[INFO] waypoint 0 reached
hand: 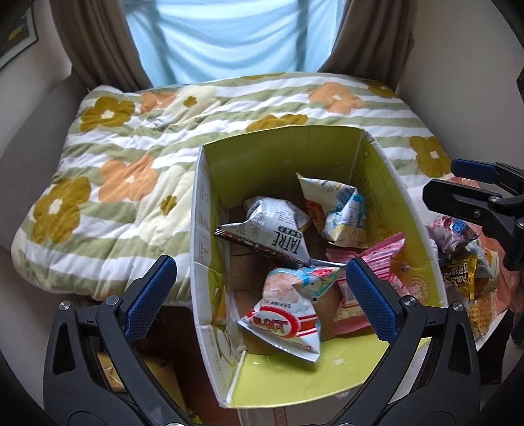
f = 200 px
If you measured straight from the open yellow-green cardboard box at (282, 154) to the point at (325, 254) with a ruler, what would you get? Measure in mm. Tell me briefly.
Just about 173 millimetres.

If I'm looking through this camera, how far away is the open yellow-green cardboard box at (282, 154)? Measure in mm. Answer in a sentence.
It's about 306 millimetres away.

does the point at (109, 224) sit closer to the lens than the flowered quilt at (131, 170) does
Yes.

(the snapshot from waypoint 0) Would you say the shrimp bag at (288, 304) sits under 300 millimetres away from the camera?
Yes.

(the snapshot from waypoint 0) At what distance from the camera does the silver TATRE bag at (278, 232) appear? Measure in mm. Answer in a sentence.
The depth is 236 millimetres.

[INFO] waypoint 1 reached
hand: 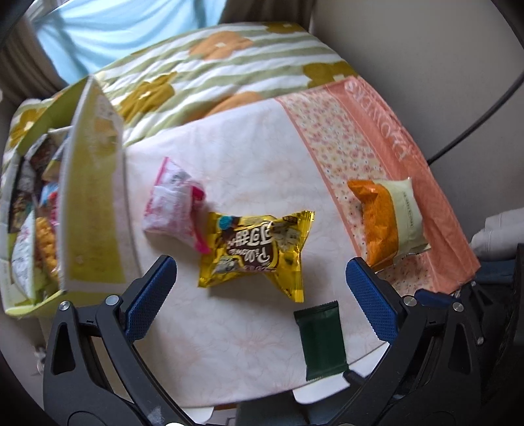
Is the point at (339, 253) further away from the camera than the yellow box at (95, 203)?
Yes.

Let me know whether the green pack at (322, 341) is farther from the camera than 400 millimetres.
No.

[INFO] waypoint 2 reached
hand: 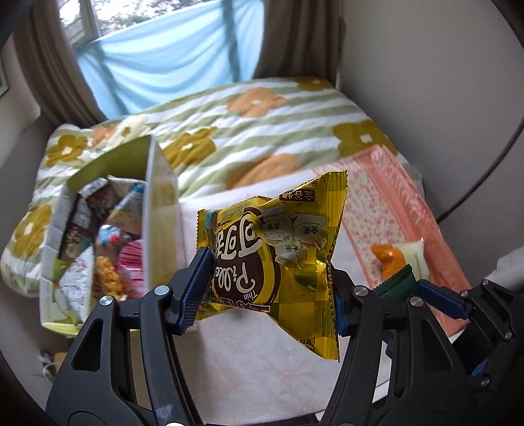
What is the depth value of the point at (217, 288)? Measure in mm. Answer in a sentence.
It's 100 millimetres away.

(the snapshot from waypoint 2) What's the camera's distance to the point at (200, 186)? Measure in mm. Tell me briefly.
619 millimetres from the camera.

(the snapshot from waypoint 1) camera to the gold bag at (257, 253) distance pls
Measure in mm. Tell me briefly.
Approximately 174 millimetres.

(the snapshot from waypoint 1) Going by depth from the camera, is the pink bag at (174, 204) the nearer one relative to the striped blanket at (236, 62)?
Yes.

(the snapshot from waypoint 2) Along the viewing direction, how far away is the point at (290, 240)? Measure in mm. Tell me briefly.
Maybe 91 millimetres.

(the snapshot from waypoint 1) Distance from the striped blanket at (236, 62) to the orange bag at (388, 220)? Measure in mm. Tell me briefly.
approx 766 millimetres

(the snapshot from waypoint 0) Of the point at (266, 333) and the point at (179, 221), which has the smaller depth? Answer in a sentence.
The point at (266, 333) sits closer.

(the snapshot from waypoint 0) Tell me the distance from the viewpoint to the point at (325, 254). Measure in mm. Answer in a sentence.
It's roughly 305 millimetres from the lens.

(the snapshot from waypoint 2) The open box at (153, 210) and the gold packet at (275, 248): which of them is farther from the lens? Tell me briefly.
Looks like the open box.

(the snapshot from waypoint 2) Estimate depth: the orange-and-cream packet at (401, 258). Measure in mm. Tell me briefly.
About 233 millimetres from the camera.

